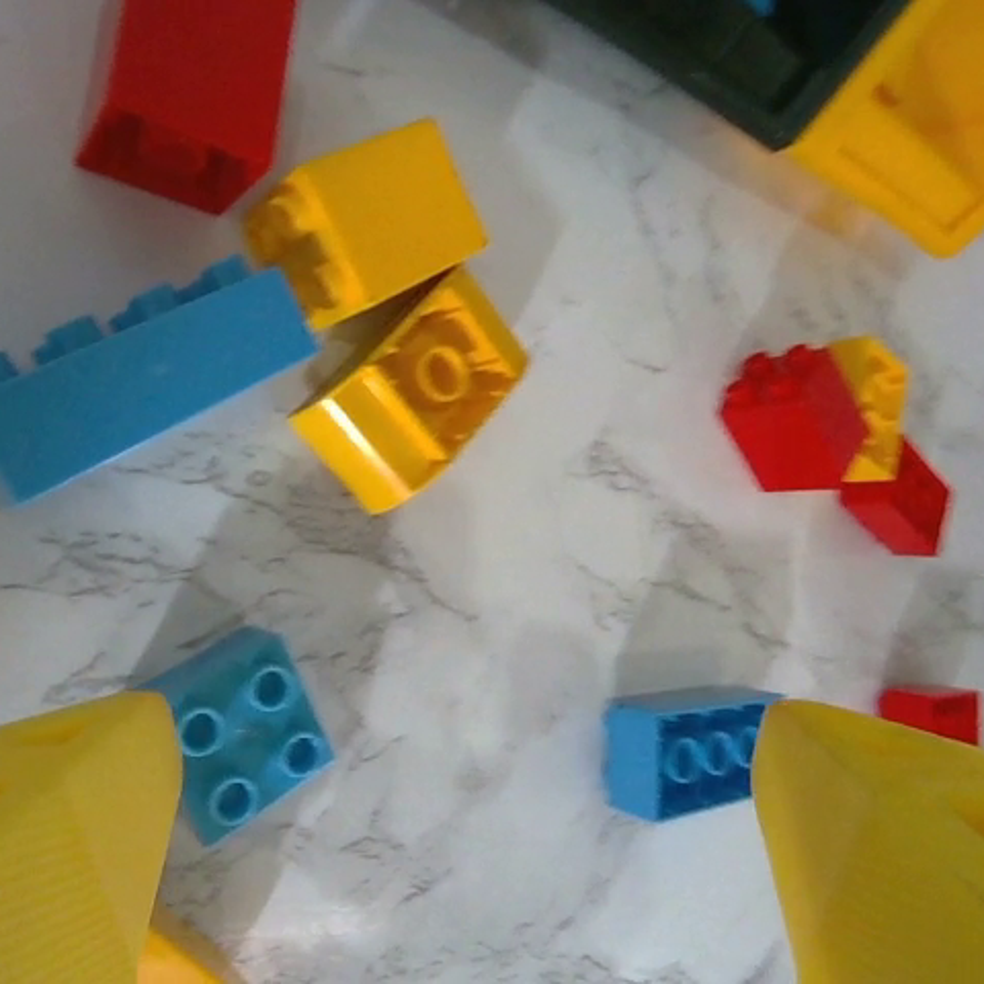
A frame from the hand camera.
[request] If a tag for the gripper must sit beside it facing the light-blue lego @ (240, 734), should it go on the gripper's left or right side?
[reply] Left
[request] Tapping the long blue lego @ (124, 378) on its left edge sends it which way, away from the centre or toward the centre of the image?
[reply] Toward the centre
